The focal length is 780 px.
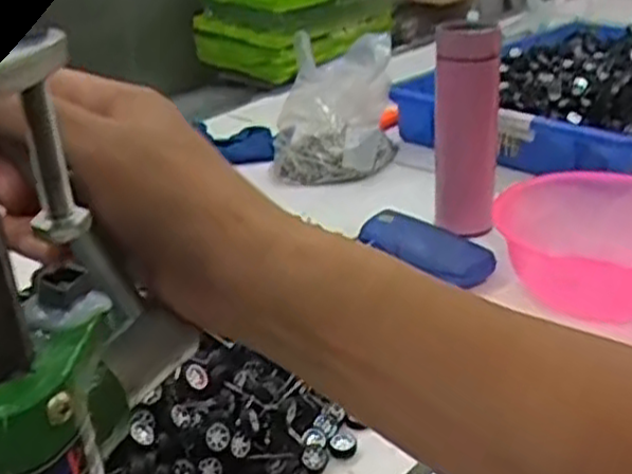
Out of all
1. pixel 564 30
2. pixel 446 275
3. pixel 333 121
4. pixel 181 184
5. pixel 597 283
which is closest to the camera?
pixel 181 184

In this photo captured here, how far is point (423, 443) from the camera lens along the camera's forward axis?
11.21 inches

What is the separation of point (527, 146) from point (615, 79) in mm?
368

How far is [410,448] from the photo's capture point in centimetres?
29.1

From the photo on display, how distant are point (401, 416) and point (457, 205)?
62.3 centimetres

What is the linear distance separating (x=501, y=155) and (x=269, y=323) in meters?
0.826

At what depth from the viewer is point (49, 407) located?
194mm

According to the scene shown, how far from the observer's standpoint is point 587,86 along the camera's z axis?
4.077ft

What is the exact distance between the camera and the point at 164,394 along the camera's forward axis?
0.521 m

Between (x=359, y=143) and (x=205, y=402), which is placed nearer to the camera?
(x=205, y=402)

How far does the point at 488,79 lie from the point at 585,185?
0.147 metres

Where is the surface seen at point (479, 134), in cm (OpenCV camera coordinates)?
(17.1, -10.7, 82.1)

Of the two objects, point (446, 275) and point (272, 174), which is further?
point (272, 174)

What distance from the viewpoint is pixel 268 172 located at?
103.2cm

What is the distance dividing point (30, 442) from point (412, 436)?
143 millimetres

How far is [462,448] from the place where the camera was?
0.278 meters

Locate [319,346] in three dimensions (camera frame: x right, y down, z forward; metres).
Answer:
(0.001, 0.038, 0.275)

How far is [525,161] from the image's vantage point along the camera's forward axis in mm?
1016

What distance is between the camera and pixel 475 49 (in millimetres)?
793

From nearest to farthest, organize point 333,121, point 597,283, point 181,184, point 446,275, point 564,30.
point 181,184
point 597,283
point 446,275
point 333,121
point 564,30

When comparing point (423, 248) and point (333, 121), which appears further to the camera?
point (333, 121)

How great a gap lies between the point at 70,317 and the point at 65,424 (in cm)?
3.2

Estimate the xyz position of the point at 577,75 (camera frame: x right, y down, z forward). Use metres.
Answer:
(0.420, -0.260, 1.261)
